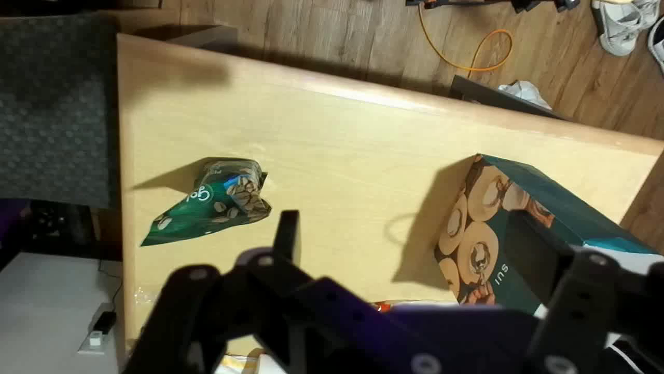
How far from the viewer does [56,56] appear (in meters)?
0.81

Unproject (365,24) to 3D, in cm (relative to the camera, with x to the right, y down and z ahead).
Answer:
(10.8, -55.2, 129.1)

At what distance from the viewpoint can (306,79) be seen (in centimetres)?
57.2

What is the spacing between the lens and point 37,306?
1.26 meters

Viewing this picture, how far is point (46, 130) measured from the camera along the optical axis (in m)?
0.87

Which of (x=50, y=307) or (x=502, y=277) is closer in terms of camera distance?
(x=502, y=277)

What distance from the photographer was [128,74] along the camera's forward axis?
1.771 feet

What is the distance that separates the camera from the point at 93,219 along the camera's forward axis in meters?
1.56

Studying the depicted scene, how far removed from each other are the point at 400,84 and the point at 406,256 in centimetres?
84.7

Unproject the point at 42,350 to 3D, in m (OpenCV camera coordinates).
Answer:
(-0.850, 0.477, 1.113)

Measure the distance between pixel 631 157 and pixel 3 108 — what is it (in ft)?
4.19

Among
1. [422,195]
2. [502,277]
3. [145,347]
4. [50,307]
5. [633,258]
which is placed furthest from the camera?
[50,307]

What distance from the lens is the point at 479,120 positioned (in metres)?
0.63

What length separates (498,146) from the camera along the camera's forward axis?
2.127 feet

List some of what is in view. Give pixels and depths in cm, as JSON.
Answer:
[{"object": "wooden table", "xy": [337, 130], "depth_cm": 60.7}]

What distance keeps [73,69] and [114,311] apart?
2.859 feet

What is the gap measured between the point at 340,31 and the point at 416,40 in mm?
267

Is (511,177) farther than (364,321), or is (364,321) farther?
(511,177)
